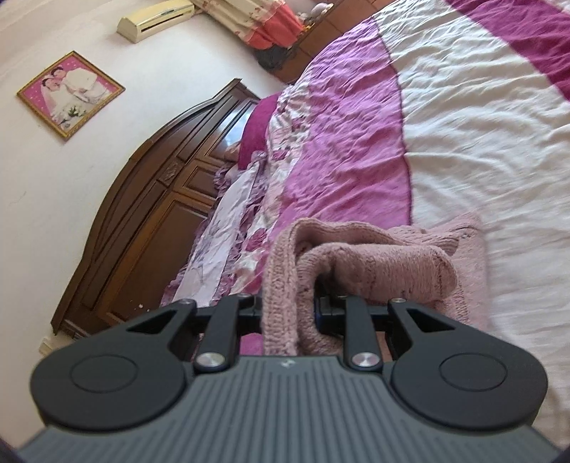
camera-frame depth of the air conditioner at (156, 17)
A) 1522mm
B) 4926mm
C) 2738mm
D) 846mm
A
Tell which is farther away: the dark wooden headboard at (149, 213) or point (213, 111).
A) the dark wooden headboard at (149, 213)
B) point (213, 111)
B
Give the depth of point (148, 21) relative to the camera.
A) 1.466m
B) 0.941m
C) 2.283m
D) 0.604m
A
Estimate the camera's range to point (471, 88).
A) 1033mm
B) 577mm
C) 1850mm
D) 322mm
D
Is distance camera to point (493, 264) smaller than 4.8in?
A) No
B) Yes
A
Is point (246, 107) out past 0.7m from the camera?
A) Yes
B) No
A
